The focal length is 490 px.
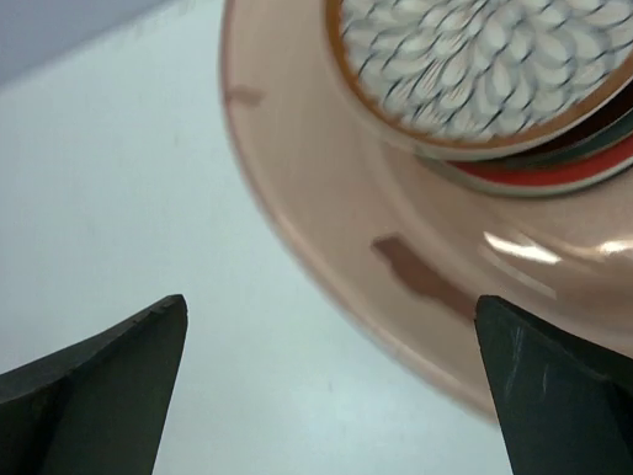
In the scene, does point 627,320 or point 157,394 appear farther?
point 627,320

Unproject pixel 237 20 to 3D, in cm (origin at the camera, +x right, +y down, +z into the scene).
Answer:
(-5.1, -14.0, 31.1)

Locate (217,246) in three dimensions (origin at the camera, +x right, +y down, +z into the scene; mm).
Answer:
(-106, 10, 523)

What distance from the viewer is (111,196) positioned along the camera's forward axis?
61.3cm

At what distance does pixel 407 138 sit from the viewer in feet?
1.06

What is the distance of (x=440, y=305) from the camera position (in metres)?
0.29

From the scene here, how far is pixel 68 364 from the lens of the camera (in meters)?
0.09

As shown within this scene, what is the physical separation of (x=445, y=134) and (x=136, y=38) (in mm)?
454

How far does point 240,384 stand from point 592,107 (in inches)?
15.95

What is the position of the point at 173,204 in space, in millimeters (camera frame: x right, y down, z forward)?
(-164, -37, 559)

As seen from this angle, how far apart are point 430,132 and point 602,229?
141mm

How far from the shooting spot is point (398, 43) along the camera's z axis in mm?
330

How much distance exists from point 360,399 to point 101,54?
1.760 ft

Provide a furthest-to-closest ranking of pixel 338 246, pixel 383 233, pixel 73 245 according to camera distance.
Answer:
pixel 73 245 → pixel 383 233 → pixel 338 246

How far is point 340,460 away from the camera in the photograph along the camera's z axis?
1.453 feet

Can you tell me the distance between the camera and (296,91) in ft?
1.11

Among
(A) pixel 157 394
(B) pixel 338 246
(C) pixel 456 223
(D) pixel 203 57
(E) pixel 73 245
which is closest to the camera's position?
(A) pixel 157 394

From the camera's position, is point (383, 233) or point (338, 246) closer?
point (338, 246)

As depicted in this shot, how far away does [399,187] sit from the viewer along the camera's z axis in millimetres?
405

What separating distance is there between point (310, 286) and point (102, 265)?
12.39 inches

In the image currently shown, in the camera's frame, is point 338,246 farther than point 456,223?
No

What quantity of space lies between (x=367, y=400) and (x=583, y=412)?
0.36m

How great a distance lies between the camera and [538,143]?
275 millimetres
